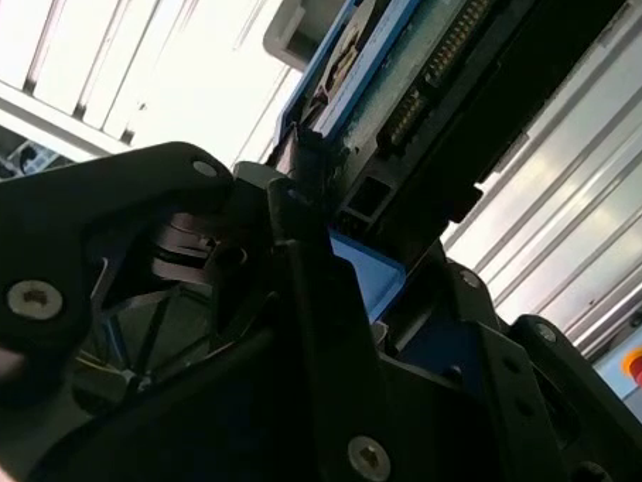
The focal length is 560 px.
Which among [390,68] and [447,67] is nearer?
[447,67]

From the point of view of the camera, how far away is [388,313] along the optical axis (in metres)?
0.138

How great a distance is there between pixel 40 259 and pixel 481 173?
87mm

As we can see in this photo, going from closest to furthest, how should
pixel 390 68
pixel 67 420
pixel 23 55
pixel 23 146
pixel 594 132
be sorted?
pixel 67 420 → pixel 390 68 → pixel 23 55 → pixel 594 132 → pixel 23 146

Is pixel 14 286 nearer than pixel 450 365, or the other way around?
pixel 14 286

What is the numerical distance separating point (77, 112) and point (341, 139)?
355 millimetres

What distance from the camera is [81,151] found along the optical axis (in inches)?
17.56

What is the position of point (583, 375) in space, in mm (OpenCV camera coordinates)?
(54, 27, 116)

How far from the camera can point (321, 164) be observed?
0.469 ft

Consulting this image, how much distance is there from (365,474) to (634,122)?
0.453 m

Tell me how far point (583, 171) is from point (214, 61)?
1.006 feet

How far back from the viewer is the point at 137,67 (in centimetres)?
41.1

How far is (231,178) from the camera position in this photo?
11.5 cm

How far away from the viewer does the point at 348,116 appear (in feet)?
0.492

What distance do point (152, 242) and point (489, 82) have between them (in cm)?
7.3

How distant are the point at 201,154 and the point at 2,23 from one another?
0.372m

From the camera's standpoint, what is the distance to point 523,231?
0.488 m

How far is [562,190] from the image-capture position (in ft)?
1.527

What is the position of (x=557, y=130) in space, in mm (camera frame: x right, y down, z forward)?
(186, -87, 436)

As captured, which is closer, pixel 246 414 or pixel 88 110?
pixel 246 414

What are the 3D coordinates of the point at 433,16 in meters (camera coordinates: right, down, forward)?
(0.025, -0.049, 0.120)

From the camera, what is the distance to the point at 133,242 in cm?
10.5

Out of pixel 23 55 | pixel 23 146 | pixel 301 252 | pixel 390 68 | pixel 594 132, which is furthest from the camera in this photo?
pixel 23 146
